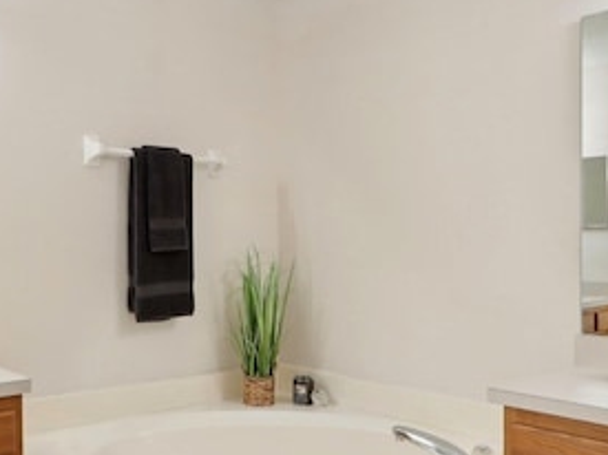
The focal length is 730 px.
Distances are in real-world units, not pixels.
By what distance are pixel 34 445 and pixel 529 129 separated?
2081mm

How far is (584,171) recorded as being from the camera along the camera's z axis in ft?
8.04

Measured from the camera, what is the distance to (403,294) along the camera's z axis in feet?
9.80

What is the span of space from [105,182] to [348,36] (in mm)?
1227

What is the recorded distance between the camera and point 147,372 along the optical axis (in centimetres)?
305

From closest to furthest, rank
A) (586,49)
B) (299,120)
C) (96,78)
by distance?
(586,49) < (96,78) < (299,120)

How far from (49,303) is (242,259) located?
0.95 meters

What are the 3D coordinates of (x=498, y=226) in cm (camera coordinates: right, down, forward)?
(69, 0, 268)

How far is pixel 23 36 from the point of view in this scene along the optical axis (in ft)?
8.88

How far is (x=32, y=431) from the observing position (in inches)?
106

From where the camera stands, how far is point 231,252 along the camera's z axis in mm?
3352

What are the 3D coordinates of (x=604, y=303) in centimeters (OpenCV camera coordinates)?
(95, 24, 239)

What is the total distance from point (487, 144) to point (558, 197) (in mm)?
339

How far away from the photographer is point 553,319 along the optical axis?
2523 millimetres

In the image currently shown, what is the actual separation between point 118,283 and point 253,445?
2.84 ft

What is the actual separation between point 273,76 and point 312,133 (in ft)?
1.31

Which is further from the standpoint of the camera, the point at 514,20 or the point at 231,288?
the point at 231,288

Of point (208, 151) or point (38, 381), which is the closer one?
point (38, 381)

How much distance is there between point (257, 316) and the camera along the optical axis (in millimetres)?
3235

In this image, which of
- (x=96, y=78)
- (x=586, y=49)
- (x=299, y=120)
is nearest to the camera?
(x=586, y=49)

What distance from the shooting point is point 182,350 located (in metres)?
3.17

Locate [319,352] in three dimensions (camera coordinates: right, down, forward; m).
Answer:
(0.06, 0.57, 3.34)
